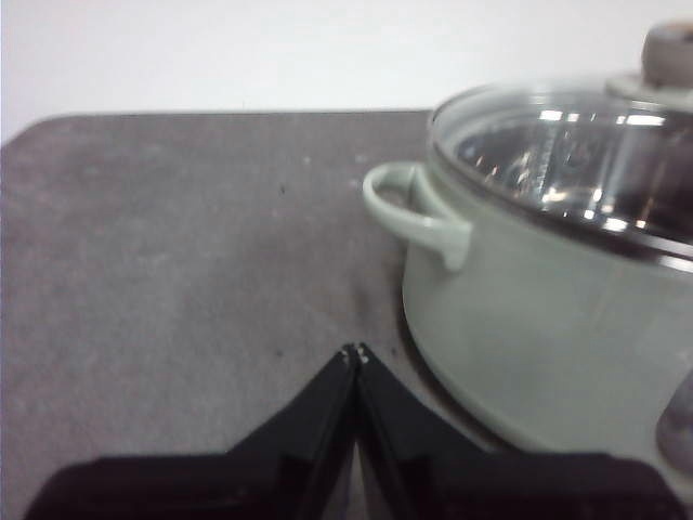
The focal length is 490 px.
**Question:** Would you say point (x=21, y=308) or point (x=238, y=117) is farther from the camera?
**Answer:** Point (x=238, y=117).

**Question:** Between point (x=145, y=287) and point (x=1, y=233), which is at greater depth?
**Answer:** Point (x=1, y=233).

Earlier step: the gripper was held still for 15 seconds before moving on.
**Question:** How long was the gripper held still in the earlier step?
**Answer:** 15 seconds

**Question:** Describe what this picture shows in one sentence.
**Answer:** A pale green pot with a clear lid sits on a dark grey surface, with black gripper fingers in the foreground.

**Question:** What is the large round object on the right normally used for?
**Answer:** It is normally used for cooking food.

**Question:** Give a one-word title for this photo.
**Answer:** Cookware

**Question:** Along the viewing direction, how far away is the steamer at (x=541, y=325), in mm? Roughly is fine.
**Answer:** About 200 mm.

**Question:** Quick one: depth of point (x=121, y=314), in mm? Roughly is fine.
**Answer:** About 347 mm.

